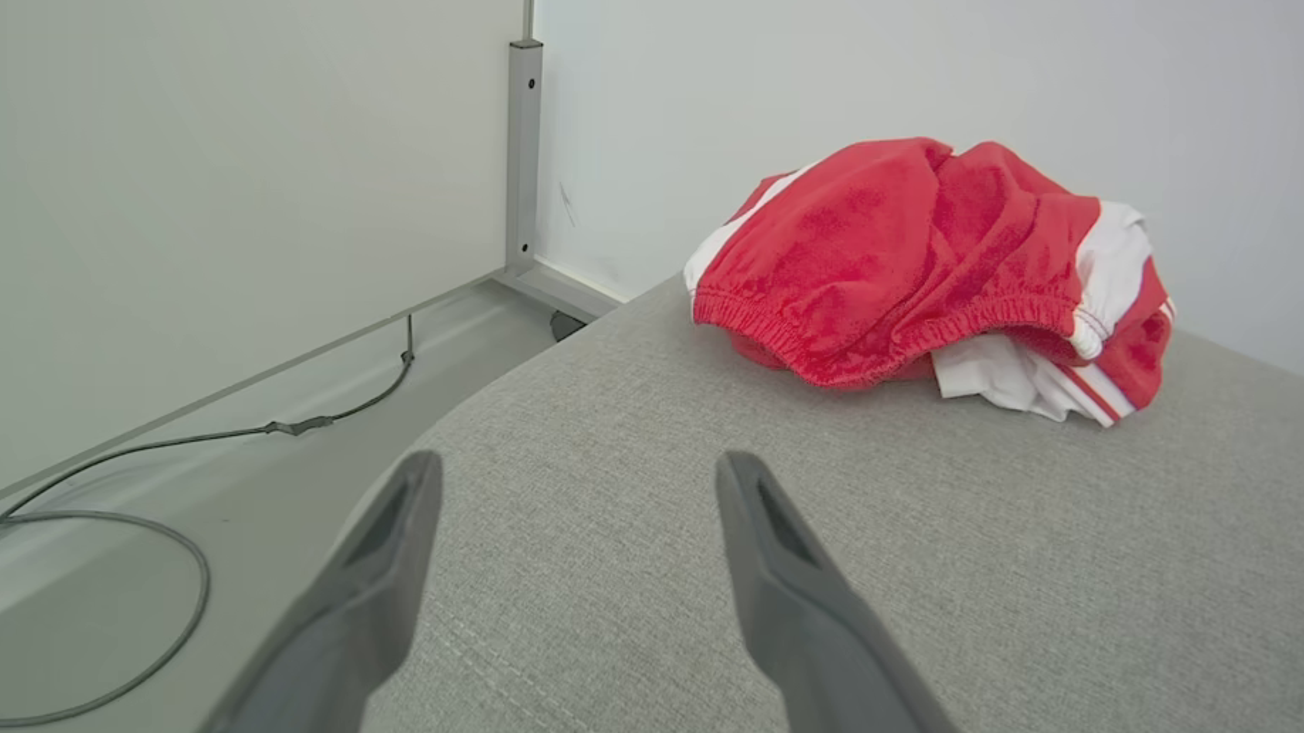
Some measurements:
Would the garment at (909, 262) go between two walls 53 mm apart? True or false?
false
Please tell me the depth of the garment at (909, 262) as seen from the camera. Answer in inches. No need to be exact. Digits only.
12
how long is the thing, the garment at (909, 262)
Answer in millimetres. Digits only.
199
